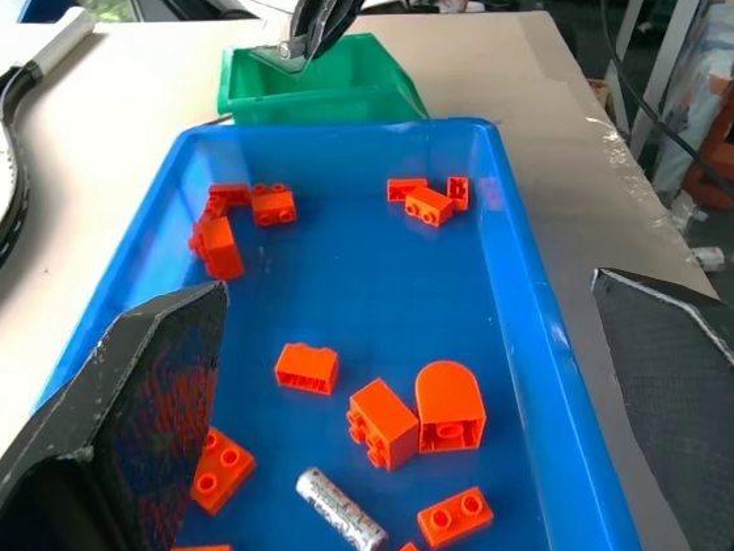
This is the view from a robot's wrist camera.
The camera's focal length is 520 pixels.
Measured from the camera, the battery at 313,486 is 226 mm away.
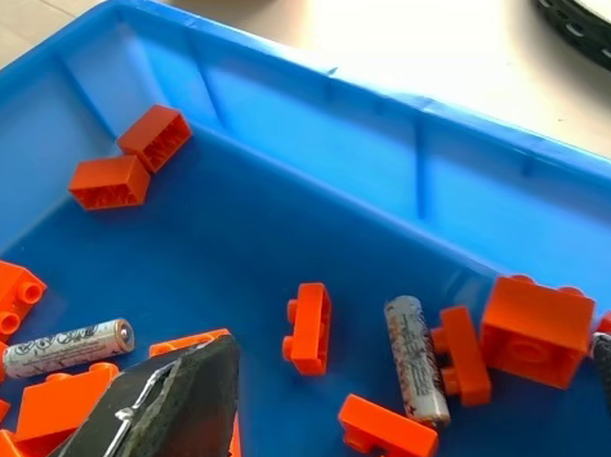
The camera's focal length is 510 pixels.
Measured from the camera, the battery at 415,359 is 165 mm away.
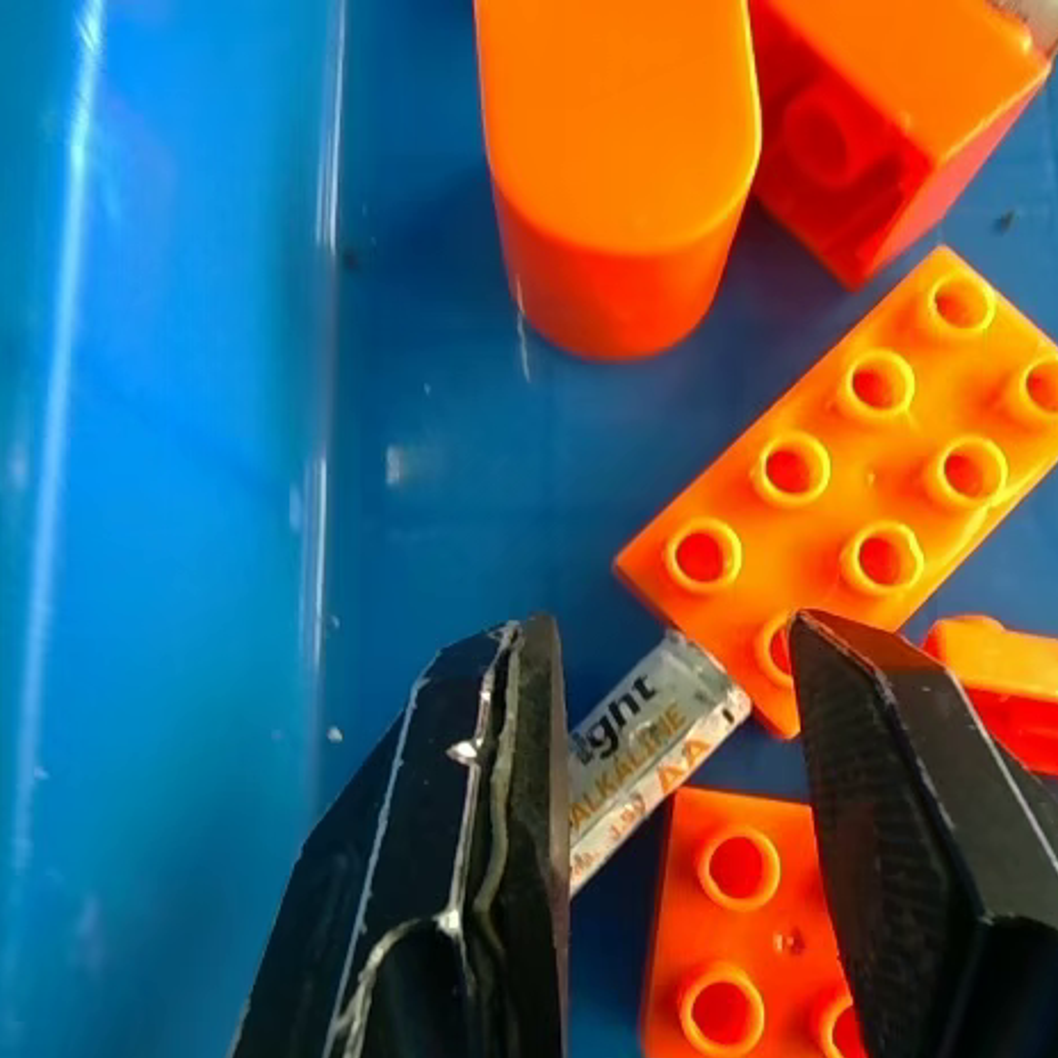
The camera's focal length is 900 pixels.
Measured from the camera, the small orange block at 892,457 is 109 mm away.
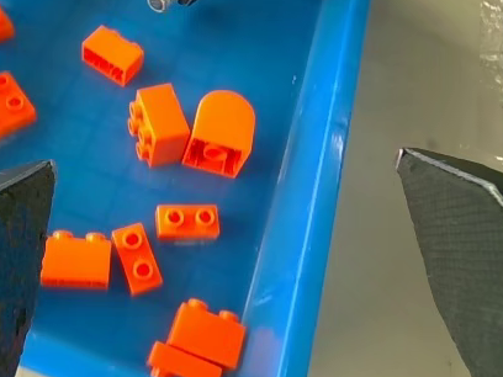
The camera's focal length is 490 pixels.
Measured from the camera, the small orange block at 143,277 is 210 mm away.
